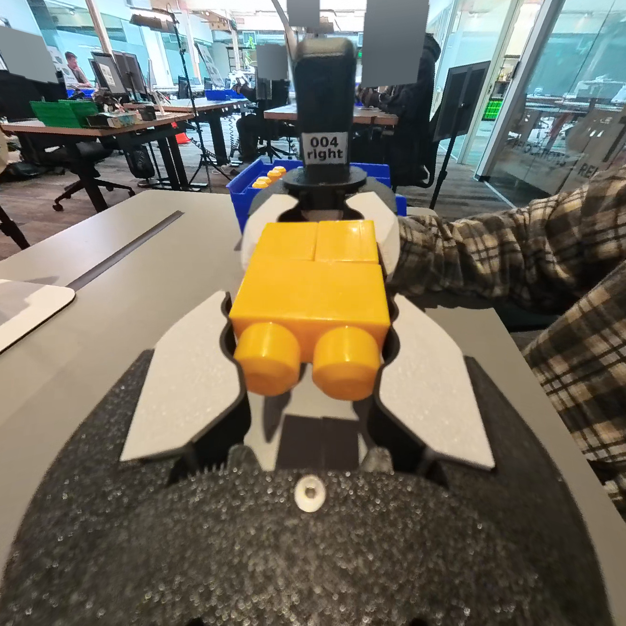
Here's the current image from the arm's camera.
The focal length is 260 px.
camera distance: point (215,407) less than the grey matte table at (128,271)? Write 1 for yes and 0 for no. 1
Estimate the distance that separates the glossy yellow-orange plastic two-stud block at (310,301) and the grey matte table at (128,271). The direct distance between the glossy yellow-orange plastic two-stud block at (310,301) and the grey matte table at (128,271) works out to 423 millimetres.
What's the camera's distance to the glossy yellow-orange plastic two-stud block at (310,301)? The distance between the lens and the glossy yellow-orange plastic two-stud block at (310,301) is 106 millimetres.
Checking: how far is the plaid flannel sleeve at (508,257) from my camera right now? The plaid flannel sleeve at (508,257) has a depth from the camera of 342 millimetres.
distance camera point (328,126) From the lens, point (328,126) is about 212 millimetres away.
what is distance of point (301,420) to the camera From the lens, point (301,420) is about 235 millimetres away.
